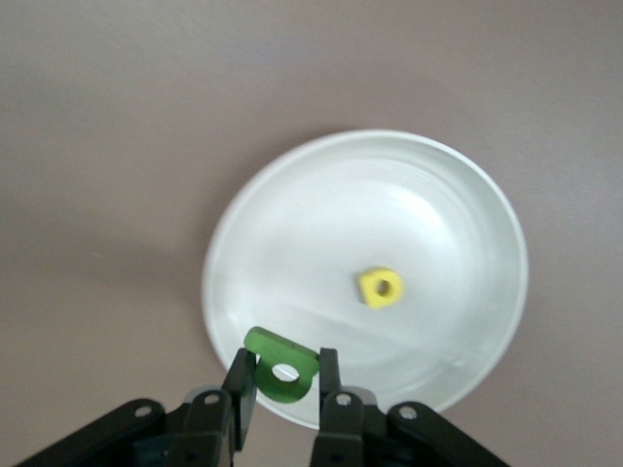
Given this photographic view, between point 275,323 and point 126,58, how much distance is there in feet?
0.591

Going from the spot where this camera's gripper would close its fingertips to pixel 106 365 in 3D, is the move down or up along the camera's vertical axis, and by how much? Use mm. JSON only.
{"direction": "down", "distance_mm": 28}

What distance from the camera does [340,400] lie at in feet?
0.382

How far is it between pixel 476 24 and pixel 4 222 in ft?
0.994

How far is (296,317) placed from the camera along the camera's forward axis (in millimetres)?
250

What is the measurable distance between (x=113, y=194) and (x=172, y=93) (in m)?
0.070

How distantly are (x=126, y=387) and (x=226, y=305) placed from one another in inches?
3.99

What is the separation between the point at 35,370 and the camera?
0.248 m

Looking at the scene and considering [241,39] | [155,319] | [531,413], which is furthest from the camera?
[531,413]

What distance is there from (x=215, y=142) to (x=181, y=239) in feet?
0.210

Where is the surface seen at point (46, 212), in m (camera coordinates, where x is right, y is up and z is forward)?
(-0.161, 0.014, 0.224)

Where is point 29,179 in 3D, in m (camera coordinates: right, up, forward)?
(-0.166, 0.033, 0.218)

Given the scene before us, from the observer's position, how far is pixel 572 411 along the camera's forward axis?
0.295 meters

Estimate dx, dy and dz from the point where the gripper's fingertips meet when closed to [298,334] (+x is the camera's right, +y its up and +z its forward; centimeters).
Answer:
(0.0, -0.7, 8.9)

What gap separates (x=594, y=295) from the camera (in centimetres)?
27.1

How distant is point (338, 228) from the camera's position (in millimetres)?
237

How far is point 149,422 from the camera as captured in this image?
0.346 ft

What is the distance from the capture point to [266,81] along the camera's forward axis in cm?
21.6

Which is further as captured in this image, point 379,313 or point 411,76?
point 379,313

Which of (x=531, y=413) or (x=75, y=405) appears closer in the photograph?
(x=75, y=405)

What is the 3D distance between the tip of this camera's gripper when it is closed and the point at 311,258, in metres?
0.089

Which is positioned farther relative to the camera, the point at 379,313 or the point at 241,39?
the point at 379,313

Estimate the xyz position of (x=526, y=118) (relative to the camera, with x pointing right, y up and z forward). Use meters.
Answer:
(0.133, 0.073, 0.234)

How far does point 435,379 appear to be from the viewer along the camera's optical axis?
0.855ft

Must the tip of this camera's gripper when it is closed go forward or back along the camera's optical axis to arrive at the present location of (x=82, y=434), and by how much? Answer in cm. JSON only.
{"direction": "back", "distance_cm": 6.3}

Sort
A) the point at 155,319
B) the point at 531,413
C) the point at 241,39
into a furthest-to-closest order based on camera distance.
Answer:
the point at 531,413, the point at 155,319, the point at 241,39

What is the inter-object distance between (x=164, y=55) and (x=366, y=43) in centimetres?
11.4
